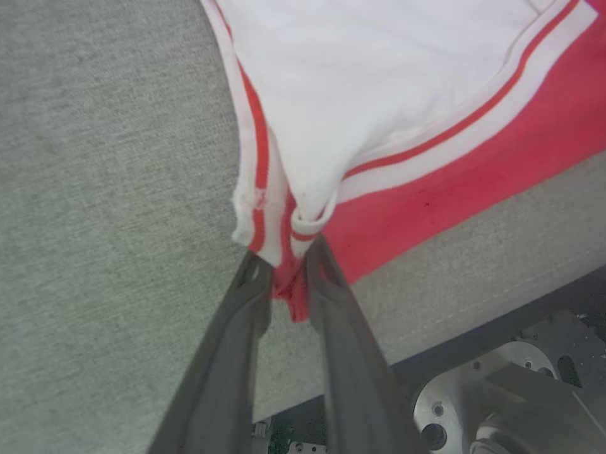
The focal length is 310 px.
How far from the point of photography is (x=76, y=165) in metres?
0.109

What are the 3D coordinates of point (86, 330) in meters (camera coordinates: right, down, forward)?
(-0.078, 0.038, 0.112)

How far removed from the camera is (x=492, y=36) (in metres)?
0.125

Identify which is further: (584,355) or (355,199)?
(584,355)

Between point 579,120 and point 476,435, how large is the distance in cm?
32.0

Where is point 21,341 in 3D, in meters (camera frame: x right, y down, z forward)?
(-0.101, 0.041, 0.108)

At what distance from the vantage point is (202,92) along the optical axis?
11.6 centimetres

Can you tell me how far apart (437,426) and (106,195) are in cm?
38.7

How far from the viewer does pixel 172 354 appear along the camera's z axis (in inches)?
4.64

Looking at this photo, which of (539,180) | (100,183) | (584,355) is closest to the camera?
(100,183)

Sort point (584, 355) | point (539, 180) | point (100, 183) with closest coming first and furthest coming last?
point (100, 183) < point (539, 180) < point (584, 355)

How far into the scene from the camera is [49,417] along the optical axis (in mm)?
112

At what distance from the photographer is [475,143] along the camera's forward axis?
0.388ft

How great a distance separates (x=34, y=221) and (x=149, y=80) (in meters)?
0.066

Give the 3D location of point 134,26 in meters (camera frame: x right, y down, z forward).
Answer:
(-0.063, -0.076, 0.112)

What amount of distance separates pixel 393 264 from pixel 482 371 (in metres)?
0.307

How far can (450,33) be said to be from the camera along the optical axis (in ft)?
0.405

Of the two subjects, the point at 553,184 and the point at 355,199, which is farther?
the point at 553,184

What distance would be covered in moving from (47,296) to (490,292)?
18.5 cm

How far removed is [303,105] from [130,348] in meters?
0.111

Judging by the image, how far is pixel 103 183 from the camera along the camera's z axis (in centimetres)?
11.1

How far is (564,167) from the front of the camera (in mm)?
140

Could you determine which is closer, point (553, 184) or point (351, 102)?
point (351, 102)
